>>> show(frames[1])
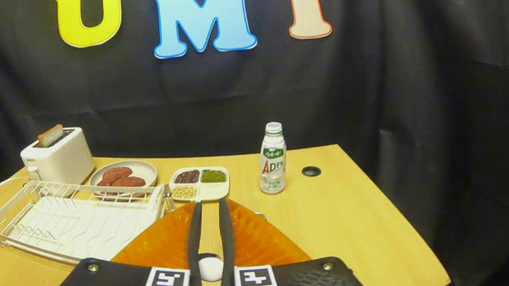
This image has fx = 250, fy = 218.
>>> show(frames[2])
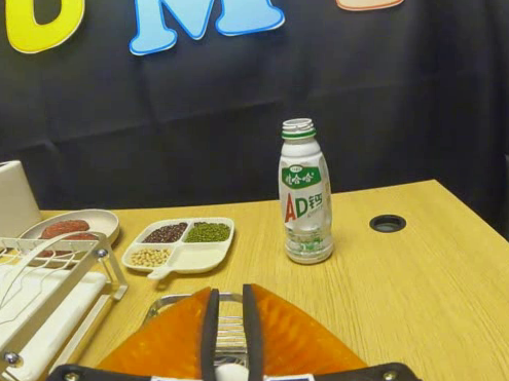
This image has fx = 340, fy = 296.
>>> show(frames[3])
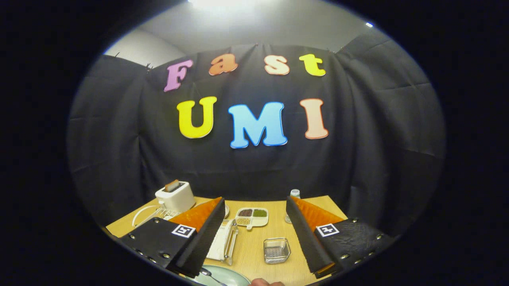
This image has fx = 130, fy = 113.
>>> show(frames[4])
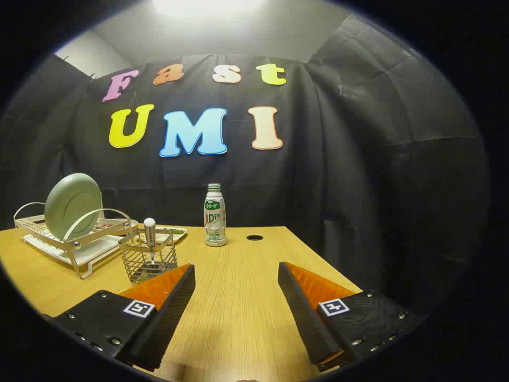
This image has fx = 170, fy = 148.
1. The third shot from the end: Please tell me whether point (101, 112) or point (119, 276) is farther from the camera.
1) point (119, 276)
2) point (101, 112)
2
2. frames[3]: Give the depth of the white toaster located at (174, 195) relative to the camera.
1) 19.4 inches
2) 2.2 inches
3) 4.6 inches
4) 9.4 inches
1
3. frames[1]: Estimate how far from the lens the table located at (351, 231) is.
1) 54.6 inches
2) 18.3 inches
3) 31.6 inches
2
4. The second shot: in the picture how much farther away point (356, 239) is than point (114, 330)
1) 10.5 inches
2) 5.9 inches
2
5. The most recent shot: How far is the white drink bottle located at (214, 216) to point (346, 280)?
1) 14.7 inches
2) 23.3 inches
1
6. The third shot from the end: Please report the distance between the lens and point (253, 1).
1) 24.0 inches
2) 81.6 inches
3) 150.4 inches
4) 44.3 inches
1
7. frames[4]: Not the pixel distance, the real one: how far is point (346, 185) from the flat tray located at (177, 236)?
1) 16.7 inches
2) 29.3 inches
2
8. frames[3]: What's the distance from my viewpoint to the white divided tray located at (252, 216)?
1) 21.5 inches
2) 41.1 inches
1
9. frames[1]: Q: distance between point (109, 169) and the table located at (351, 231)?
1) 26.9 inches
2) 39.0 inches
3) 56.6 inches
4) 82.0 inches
1
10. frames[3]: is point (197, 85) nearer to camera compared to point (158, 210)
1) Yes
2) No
2
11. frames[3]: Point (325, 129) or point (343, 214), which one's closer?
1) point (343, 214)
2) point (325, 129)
1
